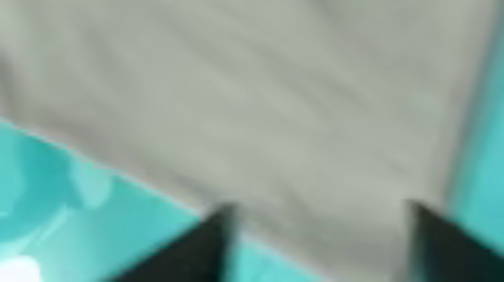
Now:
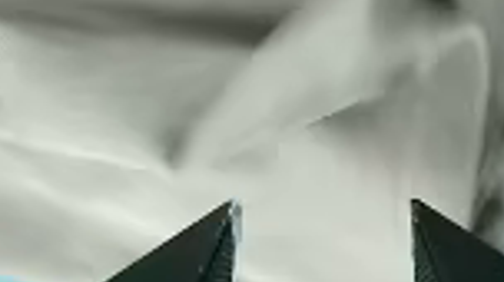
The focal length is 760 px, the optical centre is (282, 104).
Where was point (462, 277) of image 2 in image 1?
on the gripper
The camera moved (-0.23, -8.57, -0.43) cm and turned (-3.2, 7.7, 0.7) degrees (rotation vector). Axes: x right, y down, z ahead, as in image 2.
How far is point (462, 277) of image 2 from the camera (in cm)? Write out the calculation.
Same point in image 1: it moves with the camera, so can't triangulate
Estimated depth ≈ 12.5 cm
